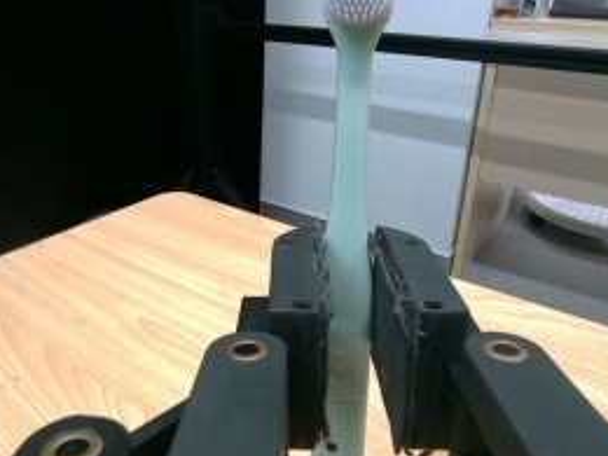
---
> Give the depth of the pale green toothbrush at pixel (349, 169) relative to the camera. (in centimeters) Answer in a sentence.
The camera sees the pale green toothbrush at pixel (349, 169) at a depth of 10.0 cm.
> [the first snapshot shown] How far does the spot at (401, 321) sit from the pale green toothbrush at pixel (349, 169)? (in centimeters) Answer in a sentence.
The distance separating the pale green toothbrush at pixel (349, 169) and the spot at (401, 321) is roughly 3.4 cm.
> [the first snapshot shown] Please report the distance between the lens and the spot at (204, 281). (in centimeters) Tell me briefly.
The spot at (204, 281) sits 39.2 cm from the camera.
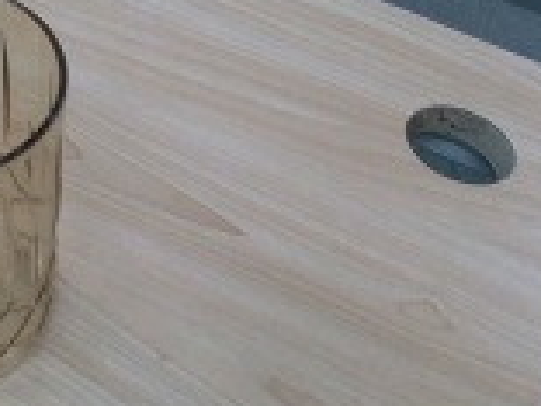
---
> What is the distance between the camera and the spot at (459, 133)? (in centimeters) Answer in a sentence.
From the viewpoint of this photo, the spot at (459, 133) is 36.3 cm away.
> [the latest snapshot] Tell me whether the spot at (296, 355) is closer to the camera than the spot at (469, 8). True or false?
true
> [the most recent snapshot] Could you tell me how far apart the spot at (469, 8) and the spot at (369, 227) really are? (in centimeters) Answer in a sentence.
The segment joining the spot at (469, 8) and the spot at (369, 227) has a length of 144.9 cm.
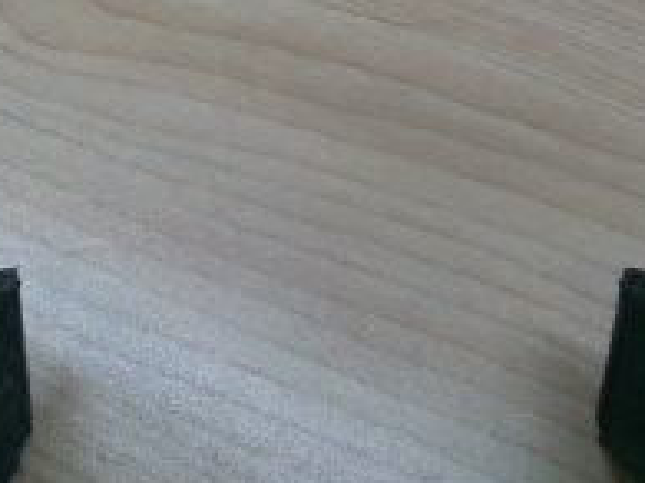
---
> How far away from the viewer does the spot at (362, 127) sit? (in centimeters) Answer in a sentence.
The camera is separated from the spot at (362, 127) by 12.7 cm.
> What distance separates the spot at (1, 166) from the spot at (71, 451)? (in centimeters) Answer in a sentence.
The straight-line distance between the spot at (1, 166) and the spot at (71, 451) is 5.1 cm.
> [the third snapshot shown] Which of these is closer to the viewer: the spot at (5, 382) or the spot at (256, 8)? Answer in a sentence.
From the camera's viewpoint, the closer of the spot at (5, 382) and the spot at (256, 8) is the spot at (5, 382).
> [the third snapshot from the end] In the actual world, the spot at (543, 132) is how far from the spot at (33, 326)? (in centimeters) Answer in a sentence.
Between the spot at (543, 132) and the spot at (33, 326), the distance is 132.8 cm.
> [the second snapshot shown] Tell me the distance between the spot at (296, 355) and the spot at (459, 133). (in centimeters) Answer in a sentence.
The estimated distance from the spot at (459, 133) to the spot at (296, 355) is 15.3 cm.
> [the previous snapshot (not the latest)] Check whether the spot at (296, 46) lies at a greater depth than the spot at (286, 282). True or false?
true
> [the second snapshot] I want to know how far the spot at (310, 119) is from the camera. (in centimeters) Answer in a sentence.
The estimated depth of the spot at (310, 119) from the camera is 34.6 cm.
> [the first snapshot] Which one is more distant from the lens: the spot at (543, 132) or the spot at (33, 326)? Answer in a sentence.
Of the spot at (543, 132) and the spot at (33, 326), the more distant from the viewpoint is the spot at (543, 132).
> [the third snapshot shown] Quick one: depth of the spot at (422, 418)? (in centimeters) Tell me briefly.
The spot at (422, 418) is at a depth of 10.1 cm.
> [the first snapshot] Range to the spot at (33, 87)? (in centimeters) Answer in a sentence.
The range from the camera to the spot at (33, 87) is 126.0 cm.
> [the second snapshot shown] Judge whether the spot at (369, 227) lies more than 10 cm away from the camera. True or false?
true
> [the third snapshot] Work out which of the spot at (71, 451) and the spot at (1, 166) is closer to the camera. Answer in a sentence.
In the comparison between the spot at (71, 451) and the spot at (1, 166), the closer to the camera is the spot at (71, 451).
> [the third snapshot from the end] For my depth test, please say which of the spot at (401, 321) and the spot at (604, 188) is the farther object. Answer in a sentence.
Measured from the camera, the farther of the spot at (401, 321) and the spot at (604, 188) is the spot at (604, 188).
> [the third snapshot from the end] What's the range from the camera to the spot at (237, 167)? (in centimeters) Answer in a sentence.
Along the camera's viewing axis, the spot at (237, 167) is 174.8 cm out.
